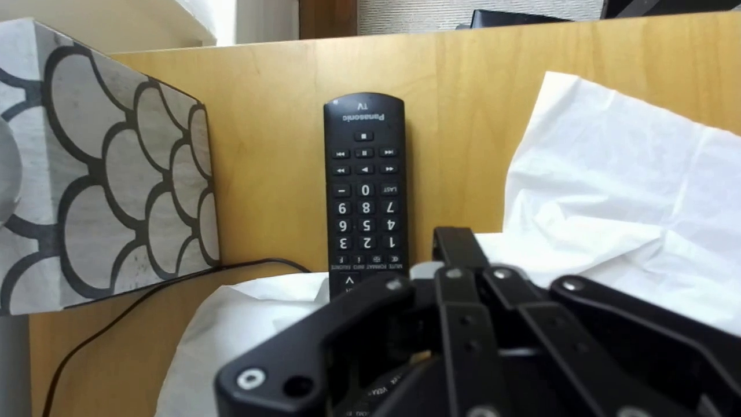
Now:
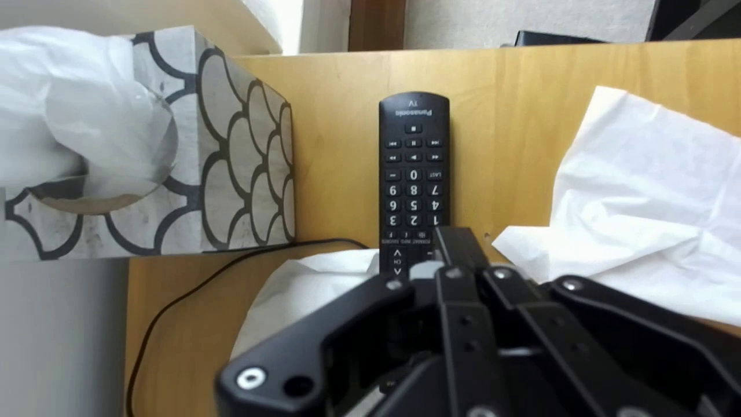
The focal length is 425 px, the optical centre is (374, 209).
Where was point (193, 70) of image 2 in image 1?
[37, 77]
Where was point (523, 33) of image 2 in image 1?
[479, 12]
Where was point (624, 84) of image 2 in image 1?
[576, 69]
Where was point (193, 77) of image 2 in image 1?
[37, 85]
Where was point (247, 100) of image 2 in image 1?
[134, 107]
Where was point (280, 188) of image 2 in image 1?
[193, 206]
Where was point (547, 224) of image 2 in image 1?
[500, 230]
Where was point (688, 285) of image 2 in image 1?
[653, 290]
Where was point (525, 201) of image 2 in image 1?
[475, 206]
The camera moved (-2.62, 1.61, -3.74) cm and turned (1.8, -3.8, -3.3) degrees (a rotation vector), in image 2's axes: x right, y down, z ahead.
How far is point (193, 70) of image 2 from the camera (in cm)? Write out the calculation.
In image 1: (37, 77)
Lens distortion: small
Without the rotation = (37, 77) rotated by (-1.8, 3.8, 3.3) degrees = (91, 80)
Disparity in x = 91 - 193 = -102 px
Pixels from centre = 91 - 374 = -283 px
Depth = (focal length * move right - pixels from centre * move ahead) / disparity = (425 * (-2.62) - (-283) * (-3.74)) / (-102) = (-1113.5 - 1058.42) / (-102) = -2171.92 / (-102) = 21.3 cm
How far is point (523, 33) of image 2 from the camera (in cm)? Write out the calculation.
In image 1: (479, 12)
Lens distortion: small
Without the rotation = (479, 12) rotated by (-1.8, 3.8, 3.3) degrees = (519, 31)
Disparity in x = 519 - 523 = -4 px, too small to triangulate
Depth by eye ~ 107.3 cm
